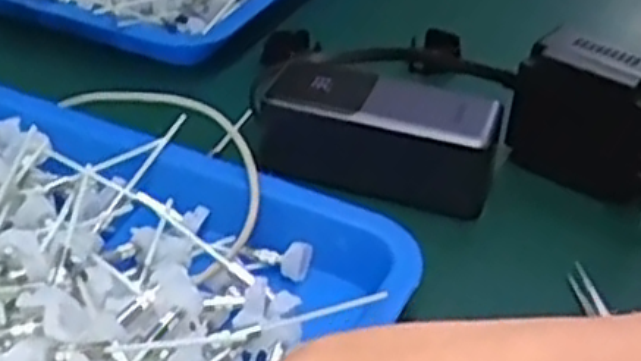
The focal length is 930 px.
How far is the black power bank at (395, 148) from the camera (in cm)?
53.1
